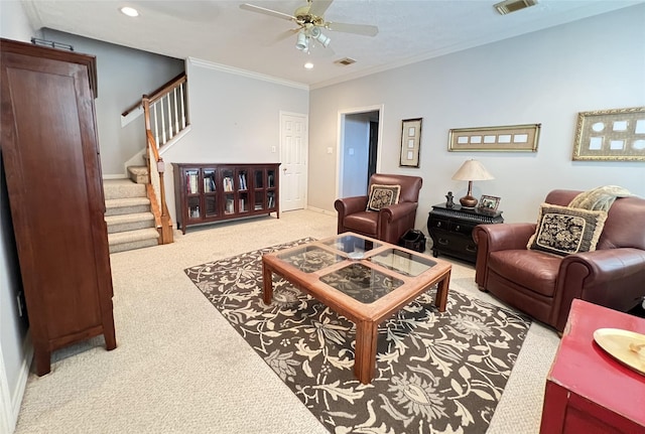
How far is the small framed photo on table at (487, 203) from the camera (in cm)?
337.5
